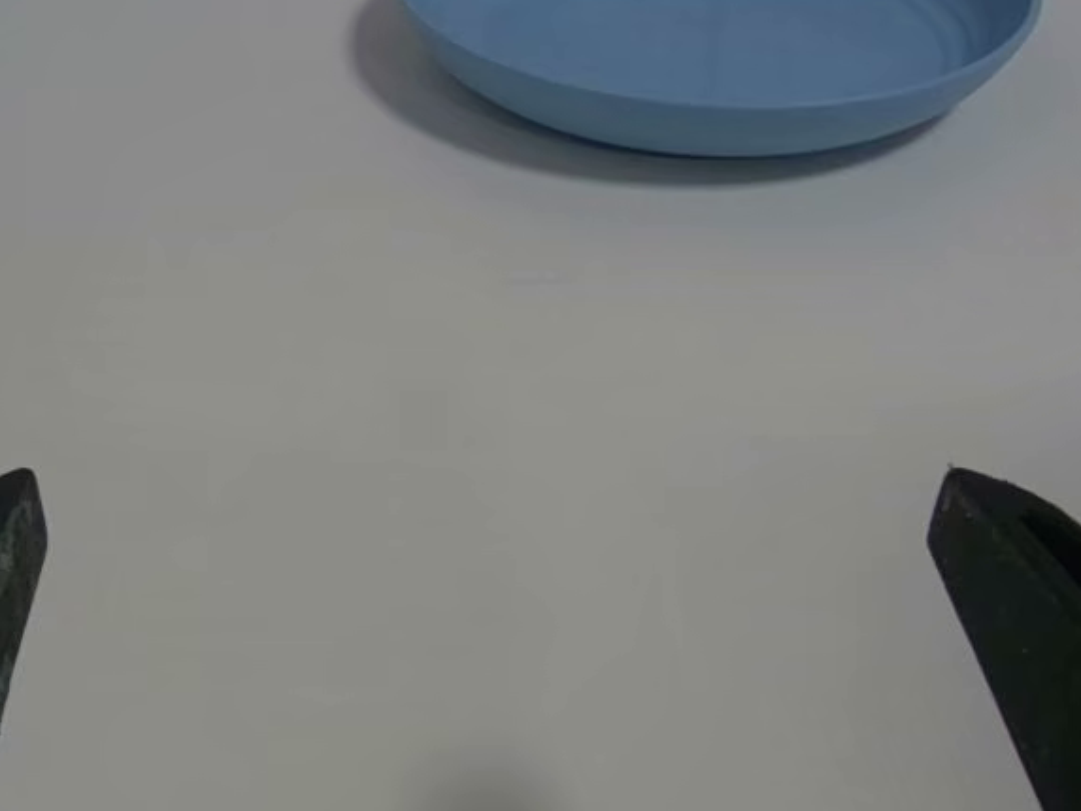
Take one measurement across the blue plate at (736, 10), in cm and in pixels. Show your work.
Physical size ~ 19.3 cm
Edge pixels: (406, 7), (1038, 7)
Size in the image = 1038 - 406 = 632 px
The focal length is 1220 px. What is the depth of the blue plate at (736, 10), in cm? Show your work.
Depth = focal length * physical size / size in the image = 1220 * 19.3 / 632 = 37.3 cm
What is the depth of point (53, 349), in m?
0.29
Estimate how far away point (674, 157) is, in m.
0.35
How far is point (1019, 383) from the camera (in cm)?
27.3
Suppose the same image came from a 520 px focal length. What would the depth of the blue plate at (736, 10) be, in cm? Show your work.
Depth = focal length * physical size / size in the image = 520 * 19.3 / 632 = 15.9 cm
